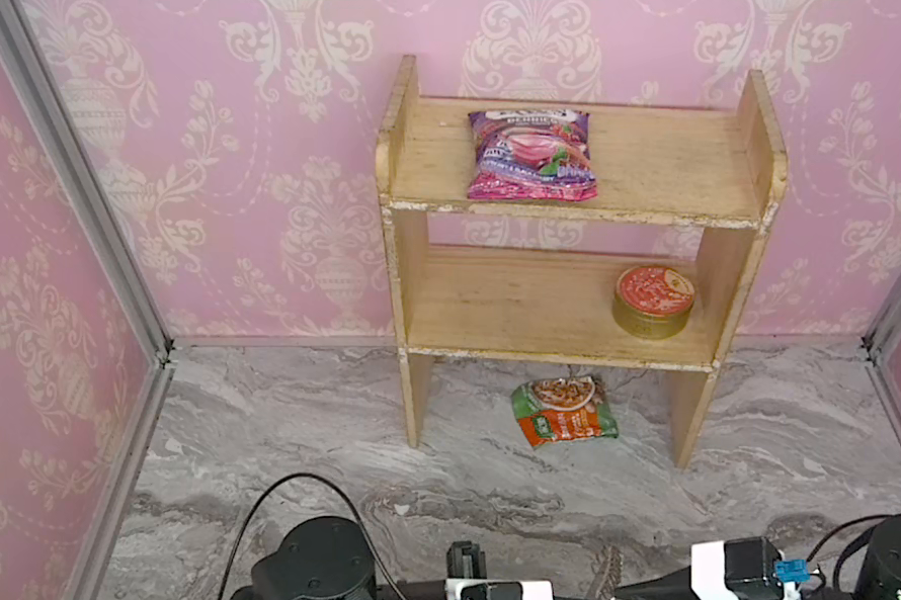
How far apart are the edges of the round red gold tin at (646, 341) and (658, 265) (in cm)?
10.3
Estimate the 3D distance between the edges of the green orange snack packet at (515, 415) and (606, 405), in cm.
13.9
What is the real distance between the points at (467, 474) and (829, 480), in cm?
51.5
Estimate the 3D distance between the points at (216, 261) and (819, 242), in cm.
90.5
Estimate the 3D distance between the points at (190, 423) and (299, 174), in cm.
40.4
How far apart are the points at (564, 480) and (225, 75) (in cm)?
68.8
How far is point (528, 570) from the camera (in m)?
0.987
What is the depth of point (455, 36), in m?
0.893
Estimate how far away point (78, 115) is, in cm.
97.4
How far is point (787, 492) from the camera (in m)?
1.049
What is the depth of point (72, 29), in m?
0.894
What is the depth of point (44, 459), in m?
0.962
